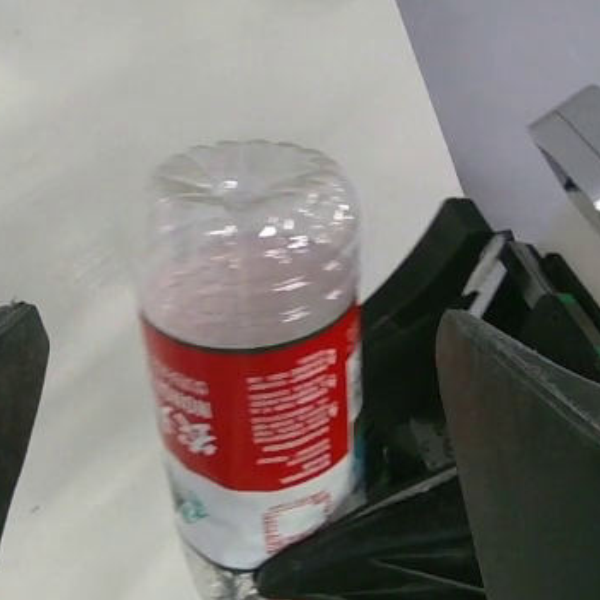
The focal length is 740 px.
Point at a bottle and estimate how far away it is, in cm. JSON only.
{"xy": [248, 252], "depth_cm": 19.1}
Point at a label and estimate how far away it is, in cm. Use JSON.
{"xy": [253, 405], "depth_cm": 20.2}
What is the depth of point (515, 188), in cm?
81.0
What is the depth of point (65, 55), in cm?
44.6
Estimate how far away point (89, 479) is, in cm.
43.5
